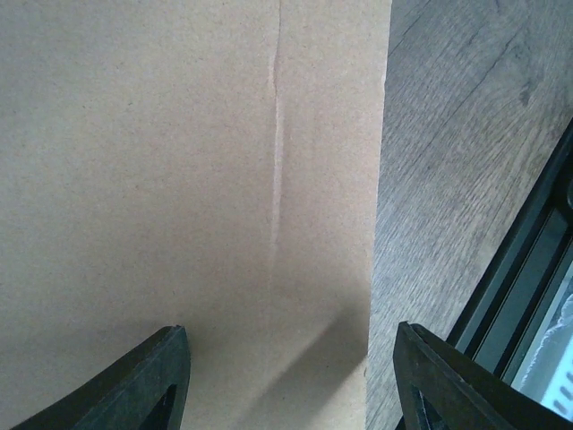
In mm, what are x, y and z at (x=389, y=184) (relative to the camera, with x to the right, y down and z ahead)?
(54, -18, 191)

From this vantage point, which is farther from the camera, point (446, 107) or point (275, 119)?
point (446, 107)

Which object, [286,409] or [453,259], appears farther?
[453,259]

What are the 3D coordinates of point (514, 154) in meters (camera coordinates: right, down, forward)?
(0.147, -0.041, 0.227)

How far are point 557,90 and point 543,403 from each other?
0.22 metres

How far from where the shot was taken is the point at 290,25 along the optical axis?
10.4 cm

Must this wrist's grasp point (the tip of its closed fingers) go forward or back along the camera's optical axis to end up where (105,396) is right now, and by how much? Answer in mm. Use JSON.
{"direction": "back", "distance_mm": 35}

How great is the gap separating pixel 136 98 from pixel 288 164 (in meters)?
0.05

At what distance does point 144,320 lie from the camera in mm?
100

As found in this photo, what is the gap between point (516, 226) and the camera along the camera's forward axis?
0.23 m

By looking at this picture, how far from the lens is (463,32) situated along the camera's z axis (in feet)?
0.68

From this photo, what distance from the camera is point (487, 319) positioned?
219 millimetres

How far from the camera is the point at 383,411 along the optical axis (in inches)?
7.56

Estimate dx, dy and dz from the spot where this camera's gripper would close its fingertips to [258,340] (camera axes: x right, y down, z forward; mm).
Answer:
(-10, 2, 8)

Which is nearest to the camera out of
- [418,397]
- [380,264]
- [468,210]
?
[418,397]

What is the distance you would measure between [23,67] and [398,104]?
6.52 inches

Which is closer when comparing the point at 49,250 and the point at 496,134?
the point at 49,250

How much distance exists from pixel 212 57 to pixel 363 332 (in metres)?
0.09

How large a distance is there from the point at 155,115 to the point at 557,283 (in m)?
0.28

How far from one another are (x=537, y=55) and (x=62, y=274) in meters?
0.29

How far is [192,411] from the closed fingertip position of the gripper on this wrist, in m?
0.04

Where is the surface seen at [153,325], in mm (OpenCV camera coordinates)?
(-39, 31, 101)

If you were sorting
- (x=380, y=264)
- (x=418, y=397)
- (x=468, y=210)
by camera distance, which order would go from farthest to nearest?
(x=468, y=210), (x=380, y=264), (x=418, y=397)

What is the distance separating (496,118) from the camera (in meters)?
0.22

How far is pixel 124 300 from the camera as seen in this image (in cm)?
10.0

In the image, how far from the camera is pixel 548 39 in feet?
0.78

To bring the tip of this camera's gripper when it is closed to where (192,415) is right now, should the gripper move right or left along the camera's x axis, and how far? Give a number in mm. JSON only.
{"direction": "left", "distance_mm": 29}
